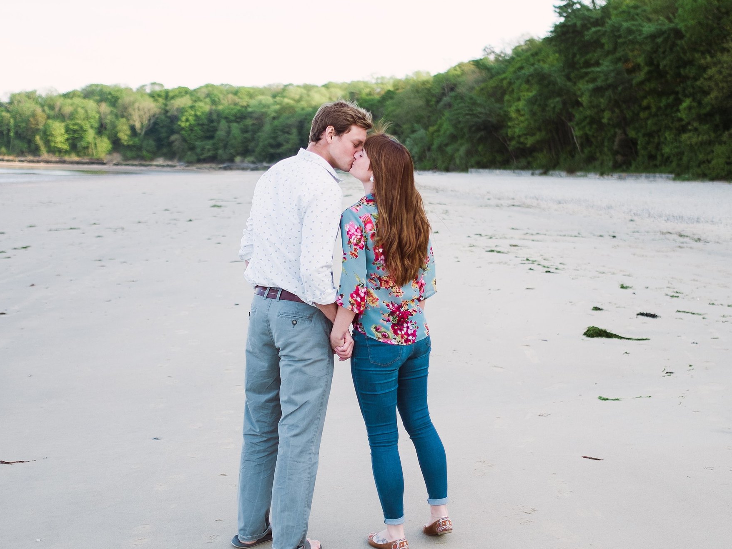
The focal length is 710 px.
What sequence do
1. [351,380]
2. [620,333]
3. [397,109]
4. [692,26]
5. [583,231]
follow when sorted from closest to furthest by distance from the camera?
1. [351,380]
2. [620,333]
3. [583,231]
4. [692,26]
5. [397,109]

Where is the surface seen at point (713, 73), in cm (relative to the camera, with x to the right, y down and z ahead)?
(1454, -842, 2938)

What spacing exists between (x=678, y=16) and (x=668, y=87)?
393cm

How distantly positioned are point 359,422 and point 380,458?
1258 millimetres

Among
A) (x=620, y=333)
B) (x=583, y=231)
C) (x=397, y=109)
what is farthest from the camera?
(x=397, y=109)

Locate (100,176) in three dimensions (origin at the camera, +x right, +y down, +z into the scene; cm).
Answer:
(-1496, -550, 3964)

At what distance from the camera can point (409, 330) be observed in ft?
8.06

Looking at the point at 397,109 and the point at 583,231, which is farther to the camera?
the point at 397,109

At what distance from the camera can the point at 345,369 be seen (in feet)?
15.5

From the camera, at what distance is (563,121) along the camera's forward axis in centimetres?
4686

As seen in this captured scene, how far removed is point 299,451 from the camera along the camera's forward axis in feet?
8.12

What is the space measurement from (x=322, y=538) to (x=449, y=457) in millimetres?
865

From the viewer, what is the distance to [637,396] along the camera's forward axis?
13.3ft

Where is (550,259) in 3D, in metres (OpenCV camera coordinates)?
(2.34, -0.19, 8.94)

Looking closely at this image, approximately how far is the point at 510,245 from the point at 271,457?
797 centimetres

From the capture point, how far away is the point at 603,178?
122ft

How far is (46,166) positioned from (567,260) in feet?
249

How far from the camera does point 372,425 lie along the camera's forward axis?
8.25ft

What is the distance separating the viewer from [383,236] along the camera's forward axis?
7.79ft

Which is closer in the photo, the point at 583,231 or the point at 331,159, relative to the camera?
the point at 331,159

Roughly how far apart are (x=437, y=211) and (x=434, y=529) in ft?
45.6

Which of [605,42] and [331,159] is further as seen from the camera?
[605,42]

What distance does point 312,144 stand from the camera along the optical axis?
247 cm
